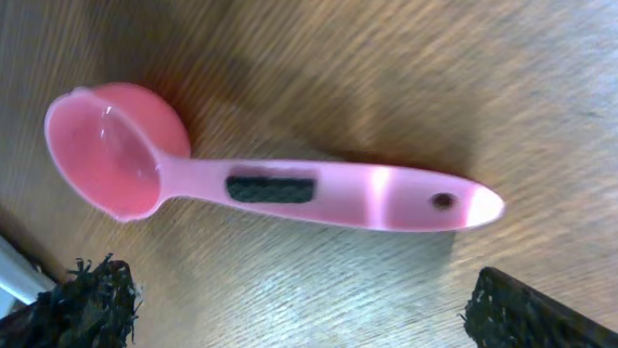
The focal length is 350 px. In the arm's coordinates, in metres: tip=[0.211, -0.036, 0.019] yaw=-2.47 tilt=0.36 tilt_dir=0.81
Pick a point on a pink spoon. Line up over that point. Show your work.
Pink spoon: pixel (116, 133)
Spot straight below the gripper: (338, 217)
Error right in the picture ~ -0.083 m
Error up in the picture ~ 0.021 m
Picture right, in the arm's axes = (cos(yaw), sin(yaw)) = (cos(-2.47), sin(-2.47)) = (-0.783, -0.622)
Picture up, in the arm's axes = (-sin(yaw), cos(yaw)) = (0.622, -0.783)
Move = error right * picture right + error up * picture up = -0.083 * (-0.783, -0.622) + 0.021 * (0.622, -0.783) = (0.078, 0.035) m
Target = tip + move = (0.211, -0.036) + (0.078, 0.035) = (0.289, -0.001) m
Distance to move = sqrt(0.078**2 + 0.035**2) = 0.085 m
Lined up to begin with (within 0.02 m)? 0.085 >= 0.02, so no
